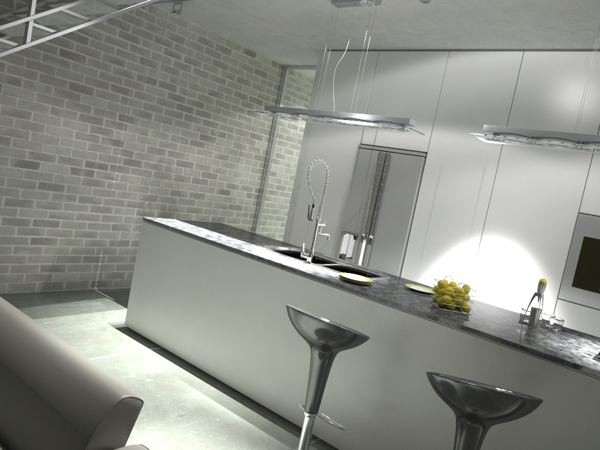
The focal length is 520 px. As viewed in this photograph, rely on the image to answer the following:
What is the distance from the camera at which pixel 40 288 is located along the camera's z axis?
5001 mm

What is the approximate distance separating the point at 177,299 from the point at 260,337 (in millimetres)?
909

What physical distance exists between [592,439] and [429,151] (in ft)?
10.1

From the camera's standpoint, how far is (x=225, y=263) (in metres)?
3.78

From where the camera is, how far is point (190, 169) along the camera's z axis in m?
6.09

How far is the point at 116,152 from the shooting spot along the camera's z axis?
5.32 metres

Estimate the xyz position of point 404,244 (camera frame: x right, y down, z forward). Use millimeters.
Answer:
(991, 182, 4953)

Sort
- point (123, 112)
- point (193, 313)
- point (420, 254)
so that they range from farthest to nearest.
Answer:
point (123, 112) → point (420, 254) → point (193, 313)

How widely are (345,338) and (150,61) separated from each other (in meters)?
4.09

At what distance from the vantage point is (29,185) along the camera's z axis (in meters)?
4.72

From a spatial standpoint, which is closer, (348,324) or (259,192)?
(348,324)

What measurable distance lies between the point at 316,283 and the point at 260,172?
3.95 metres

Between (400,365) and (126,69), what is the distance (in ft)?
13.2

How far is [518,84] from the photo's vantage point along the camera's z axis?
4.42 metres

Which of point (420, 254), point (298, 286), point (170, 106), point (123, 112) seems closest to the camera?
point (298, 286)

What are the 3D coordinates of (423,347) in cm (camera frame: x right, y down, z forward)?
(67, 66, 281)

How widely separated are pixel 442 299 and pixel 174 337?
2.16 meters

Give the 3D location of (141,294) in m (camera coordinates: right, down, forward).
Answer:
(-1.34, 0.59, 4.38)

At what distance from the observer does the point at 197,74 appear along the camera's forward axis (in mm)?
5889

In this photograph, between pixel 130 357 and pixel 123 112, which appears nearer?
pixel 130 357

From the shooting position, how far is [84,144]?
5.05m

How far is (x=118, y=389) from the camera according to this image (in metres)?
1.82

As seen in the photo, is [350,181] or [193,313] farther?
[350,181]
